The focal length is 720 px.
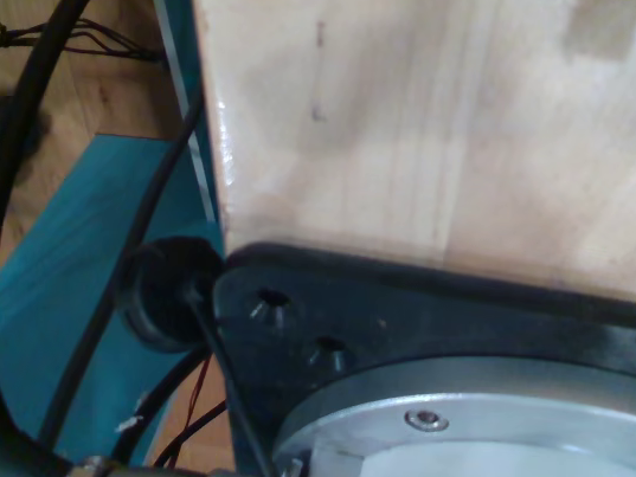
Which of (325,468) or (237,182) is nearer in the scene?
(237,182)

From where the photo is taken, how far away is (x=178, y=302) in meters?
0.146

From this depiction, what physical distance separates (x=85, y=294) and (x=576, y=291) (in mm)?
877

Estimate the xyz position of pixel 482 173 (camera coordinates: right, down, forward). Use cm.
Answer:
(2.5, -1.0, 11.2)

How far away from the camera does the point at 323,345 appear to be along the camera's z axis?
0.145 meters

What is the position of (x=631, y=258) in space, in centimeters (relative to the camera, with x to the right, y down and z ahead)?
(5.1, 0.3, 11.9)

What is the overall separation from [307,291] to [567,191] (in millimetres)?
49

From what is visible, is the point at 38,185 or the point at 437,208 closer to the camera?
the point at 437,208

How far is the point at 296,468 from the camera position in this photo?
15.5 centimetres

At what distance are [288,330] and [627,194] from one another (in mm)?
67

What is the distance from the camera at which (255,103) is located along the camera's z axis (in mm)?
111

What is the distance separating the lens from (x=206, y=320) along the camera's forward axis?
0.145 metres

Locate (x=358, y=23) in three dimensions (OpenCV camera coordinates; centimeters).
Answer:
(0.5, -2.9, 9.8)

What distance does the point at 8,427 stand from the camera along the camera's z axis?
17.0 centimetres

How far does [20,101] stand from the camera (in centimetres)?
23.4

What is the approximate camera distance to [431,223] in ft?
0.399

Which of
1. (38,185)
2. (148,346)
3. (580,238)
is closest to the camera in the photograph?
(580,238)

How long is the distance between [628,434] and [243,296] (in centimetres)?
7.5

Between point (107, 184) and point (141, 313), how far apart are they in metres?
0.971

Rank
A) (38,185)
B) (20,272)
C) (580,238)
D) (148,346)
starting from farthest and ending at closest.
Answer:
(38,185) > (20,272) > (148,346) > (580,238)

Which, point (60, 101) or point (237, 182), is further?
point (60, 101)

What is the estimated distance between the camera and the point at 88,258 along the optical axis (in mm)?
973
